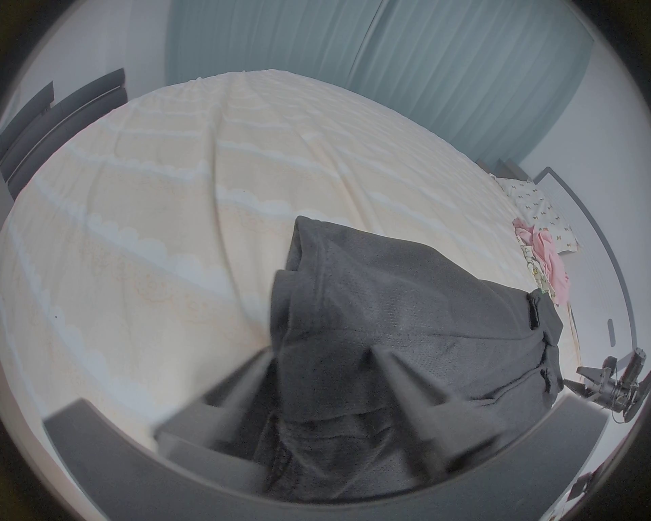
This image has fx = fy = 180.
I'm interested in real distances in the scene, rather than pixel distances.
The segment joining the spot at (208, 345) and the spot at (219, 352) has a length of 0.007 m.
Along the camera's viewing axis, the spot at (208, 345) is 0.073 m out.
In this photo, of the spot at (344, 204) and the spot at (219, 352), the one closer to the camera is the spot at (219, 352).
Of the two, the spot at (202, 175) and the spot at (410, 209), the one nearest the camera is the spot at (202, 175).
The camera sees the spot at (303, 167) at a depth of 0.168 m.
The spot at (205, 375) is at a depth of 0.065 m.
